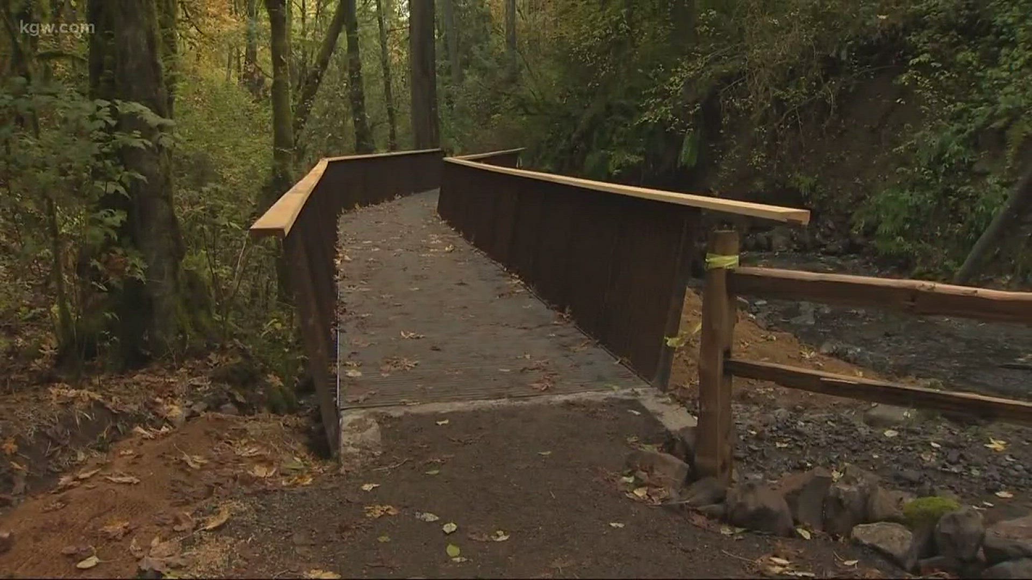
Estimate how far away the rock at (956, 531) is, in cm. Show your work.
Opposite edges: (961, 507), (961, 561)
Physical span ≈ 21.6 cm
Span in pixels = 561 - 507 = 54 px
Focal length ≈ 850 px
Depth = focal length × physical span / span in pixels = 850 × 21.6 / 54 = 340.0 cm
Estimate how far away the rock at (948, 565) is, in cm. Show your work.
Opposite edges: (918, 565), (985, 567)
Physical span ≈ 26.5 cm
Span in pixels = √((985 - 918)² + (567 - 565)²) = 67 px
Depth = focal length × physical span / span in pixels = 850 × 26.5 / 67 = 336.2 cm
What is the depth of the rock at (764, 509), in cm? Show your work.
Opposite edges: (725, 502), (792, 515)
Physical span ≈ 29.8 cm
Span in pixels = √((792 - 725)² + (515 - 502)²) = 68 px
Depth = focal length × physical span / span in pixels = 850 × 29.8 / 68 = 372.5 cm
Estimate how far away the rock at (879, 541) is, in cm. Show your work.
Opposite edges: (852, 528), (908, 554)
Physical span ≈ 26.2 cm
Span in pixels = √((908 - 852)² + (554 - 528)²) = 62 px
Depth = focal length × physical span / span in pixels = 850 × 26.2 / 62 = 359.2 cm
